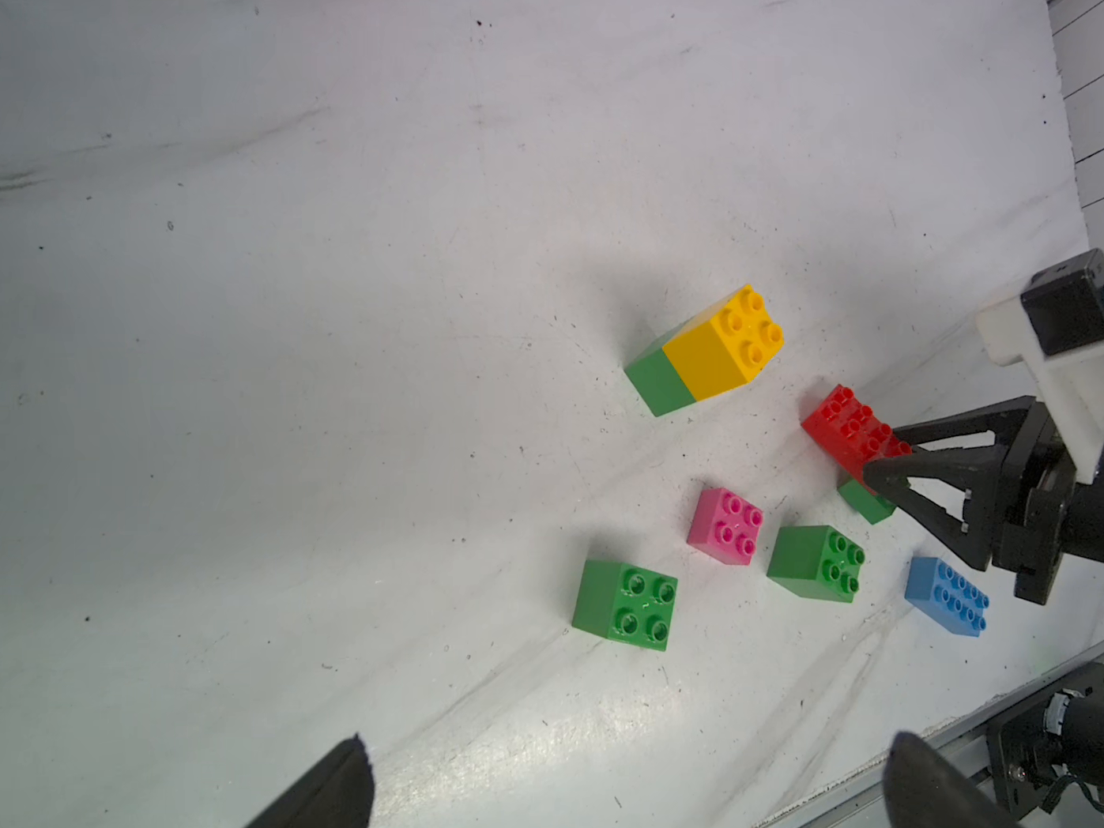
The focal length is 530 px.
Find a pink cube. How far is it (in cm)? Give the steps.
Pixel: (725, 528)
Endpoints: (694, 516), (757, 535)
Size in the image = sqrt((757 - 694)^2 + (535 - 516)^2) = 66 px
True size ≈ 3.7 cm
Distance from the camera = focal length * true size / size in the image = 530 * 3.7 / 66 = 29.7 cm
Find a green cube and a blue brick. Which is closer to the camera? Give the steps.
Green cube: pixel (624, 604), depth ≈ 23.4 cm
Blue brick: pixel (940, 590), depth ≈ 37.0 cm
Depths: 23.4 < 37.0
Closer: green cube
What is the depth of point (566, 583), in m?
0.262
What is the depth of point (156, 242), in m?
0.199
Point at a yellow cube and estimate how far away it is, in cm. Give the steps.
Pixel: (719, 350)
Endpoints: (679, 375), (769, 319)
Size in the image = sqrt((769 - 679)^2 + (375 - 319)^2) = 106 px
True size ≈ 4.7 cm
Distance from the camera = focal length * true size / size in the image = 530 * 4.7 / 106 = 23.5 cm
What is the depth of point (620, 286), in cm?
29.8
